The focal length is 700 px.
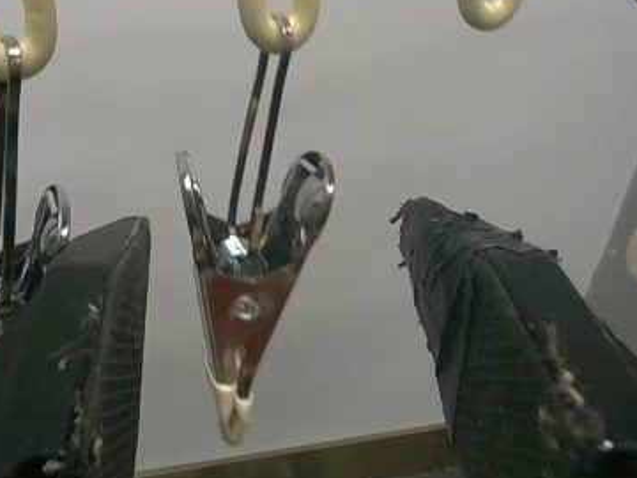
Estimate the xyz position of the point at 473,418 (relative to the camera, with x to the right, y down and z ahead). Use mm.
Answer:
(17, 20, 85)

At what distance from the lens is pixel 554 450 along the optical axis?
6.8cm

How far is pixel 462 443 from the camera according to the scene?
0.088m

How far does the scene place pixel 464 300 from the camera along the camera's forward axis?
85 millimetres

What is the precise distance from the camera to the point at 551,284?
0.081m

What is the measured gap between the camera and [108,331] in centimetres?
7.2

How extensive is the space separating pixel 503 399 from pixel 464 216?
26mm

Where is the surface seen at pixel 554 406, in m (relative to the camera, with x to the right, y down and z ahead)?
(0.021, 0.015, 0.069)

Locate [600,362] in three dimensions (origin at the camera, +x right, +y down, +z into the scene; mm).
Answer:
(26, 11, 71)

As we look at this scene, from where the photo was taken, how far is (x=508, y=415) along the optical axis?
0.252 feet

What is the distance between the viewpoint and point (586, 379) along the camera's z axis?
0.069m

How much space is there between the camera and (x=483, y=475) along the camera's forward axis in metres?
0.083

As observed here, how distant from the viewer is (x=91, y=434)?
0.064 meters
